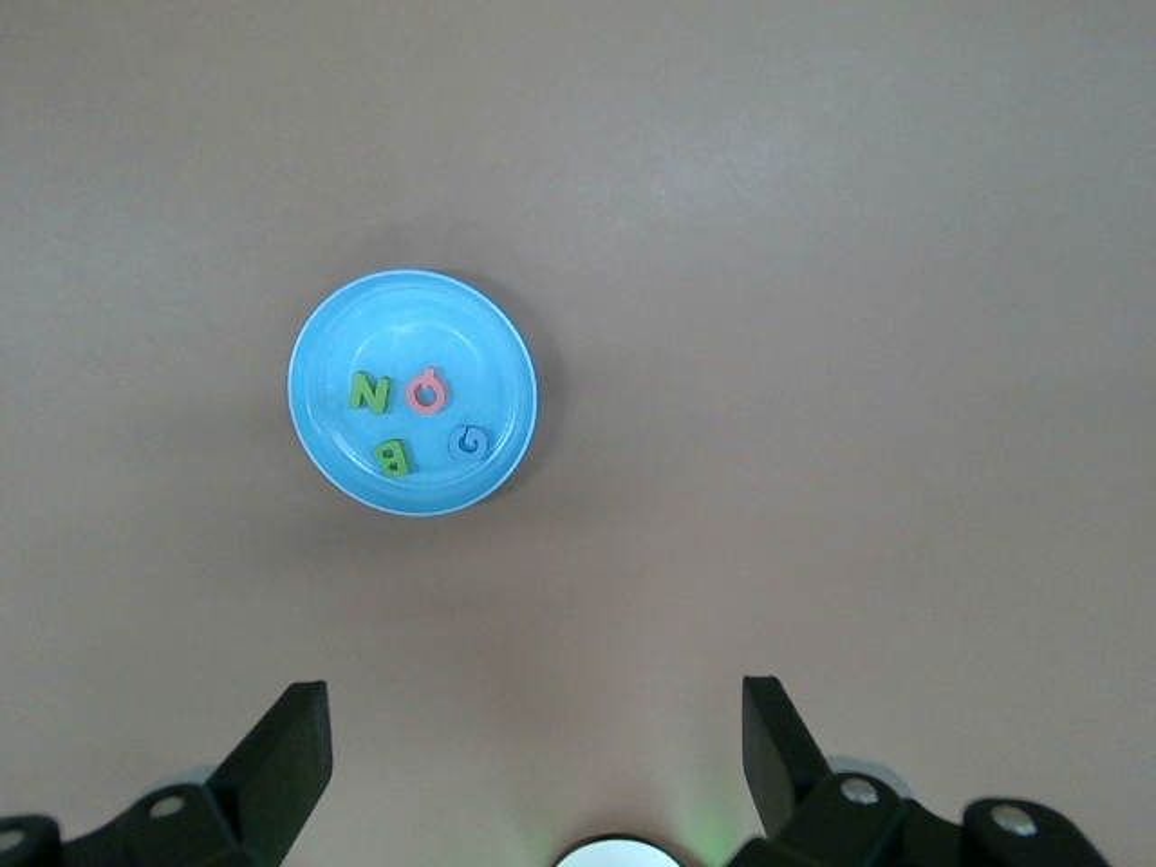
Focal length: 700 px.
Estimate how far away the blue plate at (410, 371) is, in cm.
55.8
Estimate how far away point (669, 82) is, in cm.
51.9
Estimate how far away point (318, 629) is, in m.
0.631
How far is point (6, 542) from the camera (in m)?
0.615
